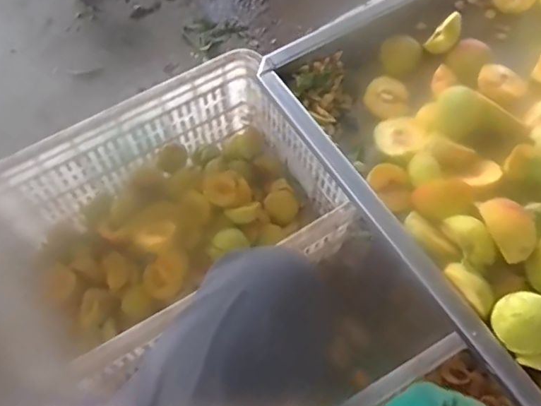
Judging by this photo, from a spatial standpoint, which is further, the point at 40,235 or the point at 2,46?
the point at 2,46

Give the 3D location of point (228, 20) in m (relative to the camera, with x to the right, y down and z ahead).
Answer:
(-0.106, -0.460, 1.279)

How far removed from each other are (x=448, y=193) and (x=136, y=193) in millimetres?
555

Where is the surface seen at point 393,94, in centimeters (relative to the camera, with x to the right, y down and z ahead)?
(15.1, -13.3, 63.4)

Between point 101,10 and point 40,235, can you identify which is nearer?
point 40,235

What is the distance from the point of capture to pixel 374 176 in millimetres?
563

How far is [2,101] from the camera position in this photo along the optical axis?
3.973 ft

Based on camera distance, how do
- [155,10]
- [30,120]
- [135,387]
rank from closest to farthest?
[135,387] → [30,120] → [155,10]

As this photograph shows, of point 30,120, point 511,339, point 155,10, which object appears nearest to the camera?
point 511,339

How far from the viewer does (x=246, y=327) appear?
19.05 inches

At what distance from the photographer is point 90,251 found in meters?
0.857

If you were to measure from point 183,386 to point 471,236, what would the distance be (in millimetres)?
310

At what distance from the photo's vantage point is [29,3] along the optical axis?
1330mm

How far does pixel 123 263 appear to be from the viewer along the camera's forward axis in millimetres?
850

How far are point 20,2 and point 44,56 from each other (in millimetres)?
183

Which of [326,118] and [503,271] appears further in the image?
[326,118]

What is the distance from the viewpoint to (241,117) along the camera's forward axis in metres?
1.000

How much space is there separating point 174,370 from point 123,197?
485 mm

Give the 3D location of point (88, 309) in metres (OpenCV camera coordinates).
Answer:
(-0.305, 0.179, 0.843)

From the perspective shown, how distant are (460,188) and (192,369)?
33.3 cm

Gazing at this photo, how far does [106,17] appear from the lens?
4.339ft

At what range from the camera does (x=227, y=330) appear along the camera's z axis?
19.27 inches
